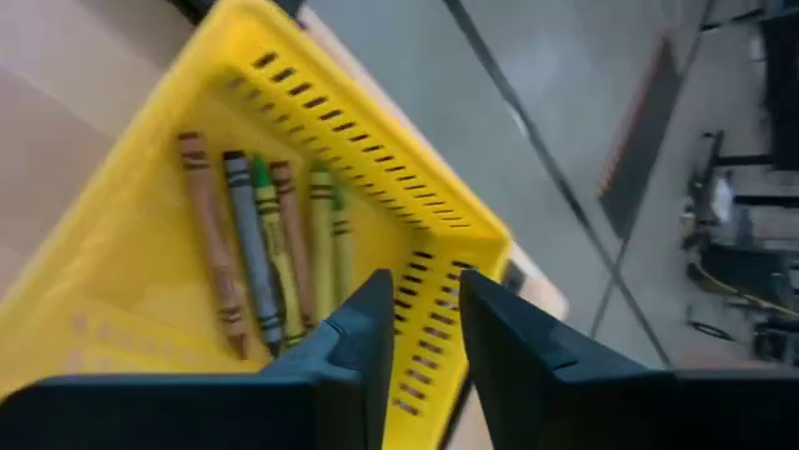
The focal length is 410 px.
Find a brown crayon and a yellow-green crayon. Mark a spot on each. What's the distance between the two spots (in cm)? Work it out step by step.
Brown crayon: at (192, 151), depth ≈ 14.9 cm
Yellow-green crayon: at (262, 181), depth ≈ 16.5 cm
Offset in the image plane ≈ 2.2 cm
Depth offset = 16.5 − 14.9 = 1.6 cm
Distance = √(offset in the image plane² + depth offset²) = √(2.2² + 1.6²) = 2.7 cm
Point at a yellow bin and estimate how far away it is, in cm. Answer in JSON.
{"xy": [109, 305], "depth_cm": 13.9}
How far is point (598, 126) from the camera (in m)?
2.13
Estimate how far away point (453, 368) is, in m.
0.18
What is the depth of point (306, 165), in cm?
18.1
